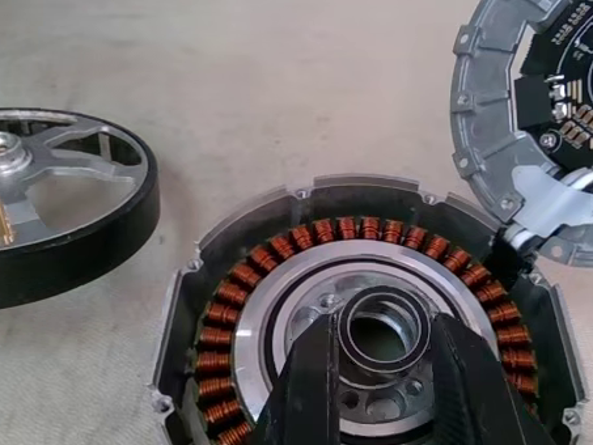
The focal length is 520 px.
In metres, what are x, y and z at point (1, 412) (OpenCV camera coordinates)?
(-0.074, 0.048, 0.130)

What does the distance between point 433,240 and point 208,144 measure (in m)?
0.100

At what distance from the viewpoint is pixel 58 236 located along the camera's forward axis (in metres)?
0.123

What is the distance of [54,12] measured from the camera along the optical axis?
25.8 centimetres

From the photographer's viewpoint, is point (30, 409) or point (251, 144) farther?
point (251, 144)

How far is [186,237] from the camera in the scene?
6.54 inches

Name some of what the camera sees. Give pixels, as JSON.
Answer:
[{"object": "small metal ring", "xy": [384, 331]}]

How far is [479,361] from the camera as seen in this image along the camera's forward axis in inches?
3.05

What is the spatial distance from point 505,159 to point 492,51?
0.094ft

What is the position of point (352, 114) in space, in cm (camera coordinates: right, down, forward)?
(2.3, -4.3, 21.1)

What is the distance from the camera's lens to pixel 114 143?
17.4cm

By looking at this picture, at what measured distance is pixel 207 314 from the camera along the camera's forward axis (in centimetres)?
12.0

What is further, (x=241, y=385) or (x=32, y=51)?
(x=32, y=51)

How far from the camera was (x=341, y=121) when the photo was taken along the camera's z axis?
0.683 feet

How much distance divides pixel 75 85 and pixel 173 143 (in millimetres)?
56

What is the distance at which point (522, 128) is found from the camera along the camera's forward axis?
0.415ft

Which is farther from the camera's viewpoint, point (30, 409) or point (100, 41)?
point (100, 41)

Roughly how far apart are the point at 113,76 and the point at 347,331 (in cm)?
16.9
